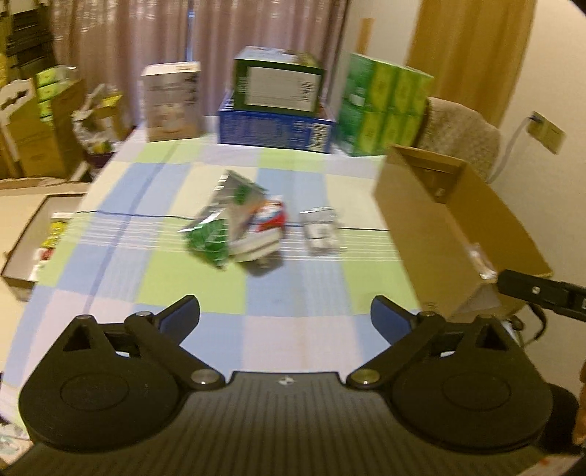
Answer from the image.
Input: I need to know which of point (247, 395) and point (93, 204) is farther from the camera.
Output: point (93, 204)
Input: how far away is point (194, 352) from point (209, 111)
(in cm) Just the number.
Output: 155.1
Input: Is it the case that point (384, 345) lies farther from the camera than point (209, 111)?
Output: No.
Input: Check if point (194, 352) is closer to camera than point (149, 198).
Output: Yes.
